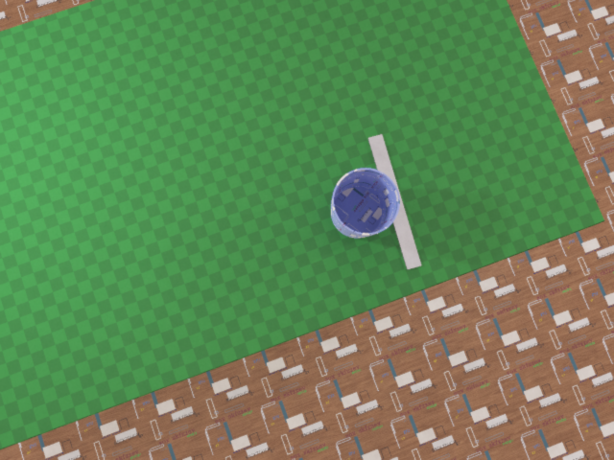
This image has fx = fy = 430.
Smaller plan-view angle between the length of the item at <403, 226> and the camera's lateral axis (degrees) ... 75
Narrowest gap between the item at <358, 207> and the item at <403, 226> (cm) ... 1.0
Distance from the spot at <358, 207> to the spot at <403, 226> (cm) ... 8.4
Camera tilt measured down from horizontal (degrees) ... 84
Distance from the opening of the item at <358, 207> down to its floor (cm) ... 10.6
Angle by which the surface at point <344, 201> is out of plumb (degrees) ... 90
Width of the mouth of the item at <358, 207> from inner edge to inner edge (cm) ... 9.5
